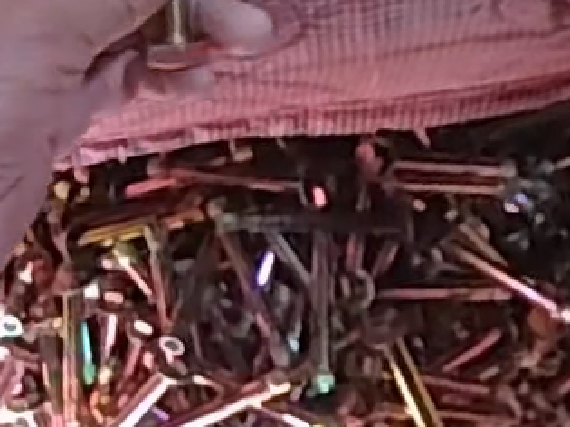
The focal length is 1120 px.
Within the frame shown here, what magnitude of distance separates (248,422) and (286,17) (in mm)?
319

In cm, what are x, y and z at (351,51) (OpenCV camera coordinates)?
(2.1, -5.2, 36.8)

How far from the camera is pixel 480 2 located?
1.167ft

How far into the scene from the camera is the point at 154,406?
2.053 feet

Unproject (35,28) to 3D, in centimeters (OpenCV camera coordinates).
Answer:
(-5.7, -4.2, 24.9)

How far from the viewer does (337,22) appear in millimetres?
351

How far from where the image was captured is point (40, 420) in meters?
0.663

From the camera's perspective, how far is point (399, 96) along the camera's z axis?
0.417m

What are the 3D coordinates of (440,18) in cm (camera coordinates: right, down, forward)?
(4.7, -6.1, 35.9)

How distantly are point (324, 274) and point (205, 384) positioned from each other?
8.7 cm

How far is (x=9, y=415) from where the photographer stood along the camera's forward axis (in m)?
0.661

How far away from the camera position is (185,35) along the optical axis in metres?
0.297

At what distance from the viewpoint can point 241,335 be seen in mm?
612

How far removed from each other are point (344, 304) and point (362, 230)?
0.041 m

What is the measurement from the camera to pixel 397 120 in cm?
43.3
